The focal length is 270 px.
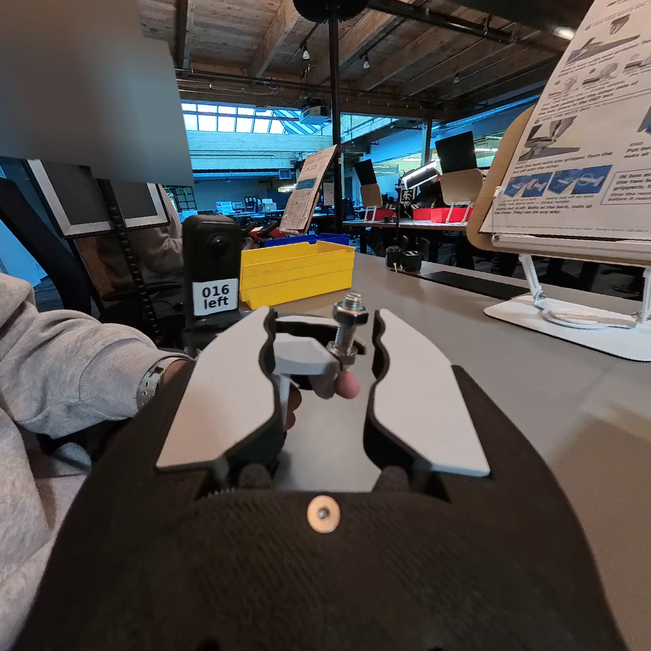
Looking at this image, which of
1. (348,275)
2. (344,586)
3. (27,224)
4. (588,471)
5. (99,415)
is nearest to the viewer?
(344,586)

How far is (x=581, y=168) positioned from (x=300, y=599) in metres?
0.542

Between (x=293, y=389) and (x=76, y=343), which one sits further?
(x=76, y=343)

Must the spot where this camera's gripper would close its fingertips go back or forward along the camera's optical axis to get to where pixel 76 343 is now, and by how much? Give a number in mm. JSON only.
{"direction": "forward", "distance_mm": 137}

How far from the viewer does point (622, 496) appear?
0.652ft

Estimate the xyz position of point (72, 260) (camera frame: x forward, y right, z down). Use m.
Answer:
(1.062, -0.985, -0.254)

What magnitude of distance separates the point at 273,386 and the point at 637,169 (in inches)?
19.67

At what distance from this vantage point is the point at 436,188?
2.738 meters

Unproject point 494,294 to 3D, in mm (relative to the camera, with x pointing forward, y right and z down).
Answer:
(603, 372, -69)

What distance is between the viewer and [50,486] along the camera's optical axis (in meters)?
0.239

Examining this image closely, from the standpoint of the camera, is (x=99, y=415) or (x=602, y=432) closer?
(x=602, y=432)

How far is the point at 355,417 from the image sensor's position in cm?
28.9

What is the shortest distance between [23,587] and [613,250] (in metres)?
0.583

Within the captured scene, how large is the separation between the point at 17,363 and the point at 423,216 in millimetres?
2932

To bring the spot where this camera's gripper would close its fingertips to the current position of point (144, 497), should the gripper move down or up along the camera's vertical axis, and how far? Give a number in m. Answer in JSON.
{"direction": "down", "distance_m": 0.042}

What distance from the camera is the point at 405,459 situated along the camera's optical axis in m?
0.067

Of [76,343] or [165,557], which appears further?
[76,343]

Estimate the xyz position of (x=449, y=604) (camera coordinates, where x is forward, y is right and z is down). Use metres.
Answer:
(0.041, 0.018, 0.042)

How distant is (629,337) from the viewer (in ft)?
1.291

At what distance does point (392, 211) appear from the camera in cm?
308.6

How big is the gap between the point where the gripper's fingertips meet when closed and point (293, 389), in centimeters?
9.8

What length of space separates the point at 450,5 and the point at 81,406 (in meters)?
5.793

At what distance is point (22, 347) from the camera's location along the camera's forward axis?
26.9 centimetres

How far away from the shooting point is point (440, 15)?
141.70 inches

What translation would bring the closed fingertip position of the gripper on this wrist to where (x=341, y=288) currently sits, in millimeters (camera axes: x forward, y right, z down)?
(554, 41, -89)

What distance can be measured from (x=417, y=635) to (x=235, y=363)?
0.075 m

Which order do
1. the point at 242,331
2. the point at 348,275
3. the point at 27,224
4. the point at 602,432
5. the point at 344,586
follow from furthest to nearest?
the point at 27,224
the point at 348,275
the point at 602,432
the point at 242,331
the point at 344,586
